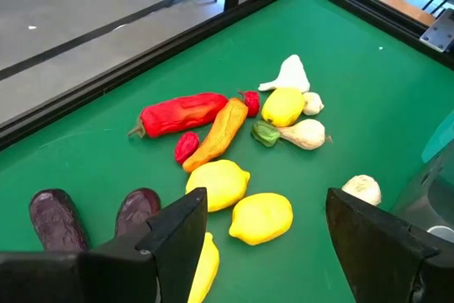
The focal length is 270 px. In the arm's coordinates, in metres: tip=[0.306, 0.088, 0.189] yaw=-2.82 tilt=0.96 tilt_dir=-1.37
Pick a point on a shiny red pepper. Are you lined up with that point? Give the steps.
Shiny red pepper: at (177, 113)
Spot straight below the gripper: (216, 278)
Offset right in the image ≈ -0.054 m
Offset up in the image ≈ 0.182 m
Image right, in the arm's axes = (cos(yaw), sin(yaw)) = (cos(-2.82), sin(-2.82)) = (-0.949, -0.316)
Image up, in the arm's axes = (-sin(yaw), cos(yaw)) = (0.316, -0.949)
Move = offset right × image right + offset up × image up = -0.054 × (-0.949, -0.316) + 0.182 × (0.316, -0.949) = (0.109, -0.156) m
Goal = tip + move = (0.306, 0.088) + (0.109, -0.156) = (0.415, -0.068) m
Length of the move = √(0.109² + (-0.156)²) = 0.190 m
Lined up (within 0.02 m)? 0.190 ≥ 0.02, so no
